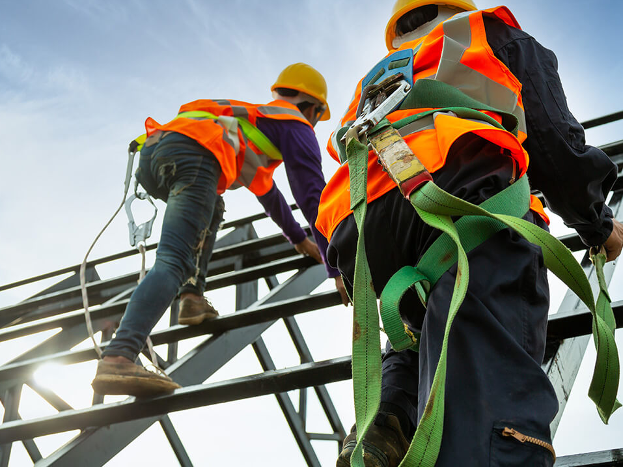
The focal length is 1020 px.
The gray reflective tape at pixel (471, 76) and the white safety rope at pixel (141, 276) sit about 6 ft from each other.
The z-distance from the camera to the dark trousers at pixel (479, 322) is 7 ft.
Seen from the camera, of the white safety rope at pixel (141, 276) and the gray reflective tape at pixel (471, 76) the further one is the white safety rope.
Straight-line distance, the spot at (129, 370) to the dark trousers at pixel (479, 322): 5 ft.
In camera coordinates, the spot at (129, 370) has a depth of 11 ft.
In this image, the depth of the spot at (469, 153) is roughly 8 ft.
